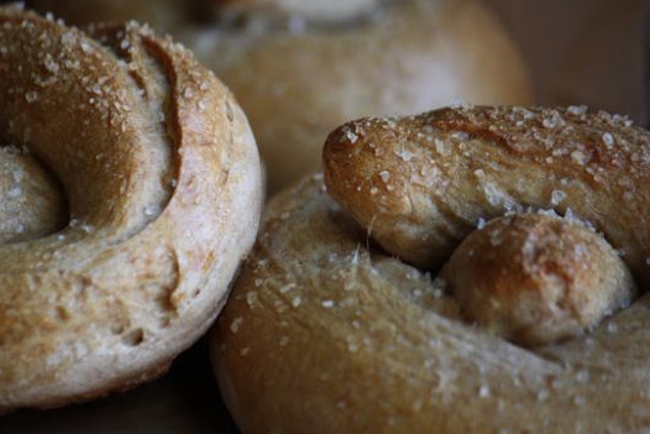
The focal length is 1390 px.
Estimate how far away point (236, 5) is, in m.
0.322
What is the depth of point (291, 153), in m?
0.315
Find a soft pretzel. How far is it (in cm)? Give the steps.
Location: (361, 73)
Edge pixels: (237, 95), (514, 46)
Span in the image = sqrt((514 - 237)^2 + (95 - 46)^2) = 281 px
Physical span ≈ 6.5 cm
Distance from the camera = focal length * physical span / span in the image = 1390 * 6.5 / 281 = 32.2 cm
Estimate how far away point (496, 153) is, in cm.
25.0
